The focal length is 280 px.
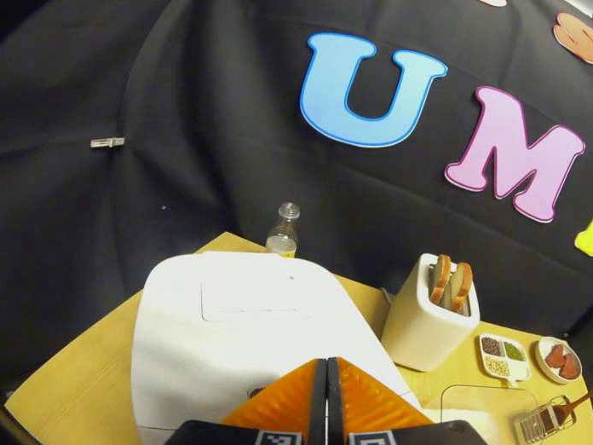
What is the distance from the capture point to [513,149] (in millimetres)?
466

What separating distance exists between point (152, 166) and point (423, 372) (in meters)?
0.87

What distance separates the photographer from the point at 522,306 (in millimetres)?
546

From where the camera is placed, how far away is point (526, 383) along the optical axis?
0.32 metres

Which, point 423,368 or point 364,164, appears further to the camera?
point 364,164

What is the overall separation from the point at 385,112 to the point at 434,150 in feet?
0.48

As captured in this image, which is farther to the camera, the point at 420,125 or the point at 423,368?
the point at 420,125

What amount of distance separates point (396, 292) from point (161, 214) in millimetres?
730

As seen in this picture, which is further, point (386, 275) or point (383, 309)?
point (386, 275)

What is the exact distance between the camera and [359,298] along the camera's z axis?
58.6 cm

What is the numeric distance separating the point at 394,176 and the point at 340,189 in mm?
130

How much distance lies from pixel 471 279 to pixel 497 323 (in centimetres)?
44.9

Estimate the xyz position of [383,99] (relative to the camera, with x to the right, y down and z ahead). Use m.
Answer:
(0.187, -0.318, 0.533)

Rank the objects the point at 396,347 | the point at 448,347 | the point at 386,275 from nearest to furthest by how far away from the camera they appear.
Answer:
the point at 448,347 → the point at 396,347 → the point at 386,275

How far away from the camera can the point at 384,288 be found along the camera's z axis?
0.66 metres

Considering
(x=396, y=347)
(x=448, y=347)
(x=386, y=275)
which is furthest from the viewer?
(x=386, y=275)

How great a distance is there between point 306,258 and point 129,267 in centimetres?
59.1

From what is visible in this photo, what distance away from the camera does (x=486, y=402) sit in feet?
0.96

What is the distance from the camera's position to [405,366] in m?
0.40

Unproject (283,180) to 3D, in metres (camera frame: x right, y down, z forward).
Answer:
(-0.033, -0.116, 0.654)

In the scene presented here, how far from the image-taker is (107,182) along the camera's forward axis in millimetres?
677

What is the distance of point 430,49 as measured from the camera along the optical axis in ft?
1.48

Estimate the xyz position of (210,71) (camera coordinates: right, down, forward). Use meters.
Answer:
(-0.233, -0.450, 0.587)
